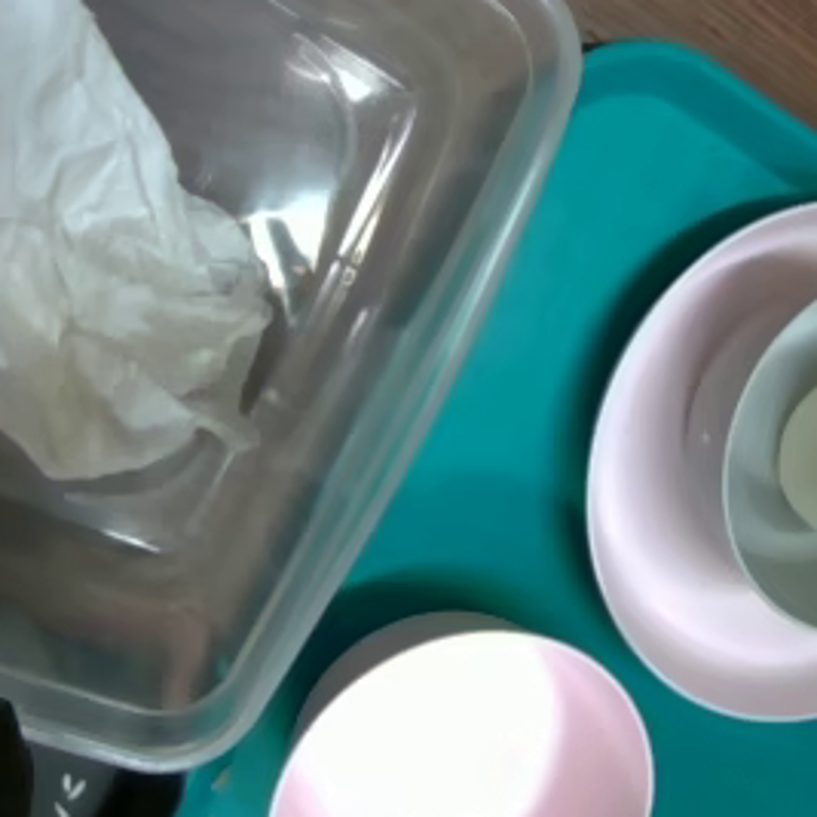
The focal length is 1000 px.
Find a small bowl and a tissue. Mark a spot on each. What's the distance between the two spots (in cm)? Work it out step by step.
Small bowl: pixel (466, 778), depth ≈ 33.6 cm
Tissue: pixel (4, 218), depth ≈ 24.0 cm
Offset across the image ≈ 20.3 cm
Depth offset = 33.6 - 24.0 = 9.6 cm
Total distance = sqrt(offset across the image^2 + depth offset^2) = sqrt(20.3^2 + 9.6^2) = 22.5 cm
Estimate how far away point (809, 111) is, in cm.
34.7
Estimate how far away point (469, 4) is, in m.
0.218
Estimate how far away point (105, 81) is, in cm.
24.7
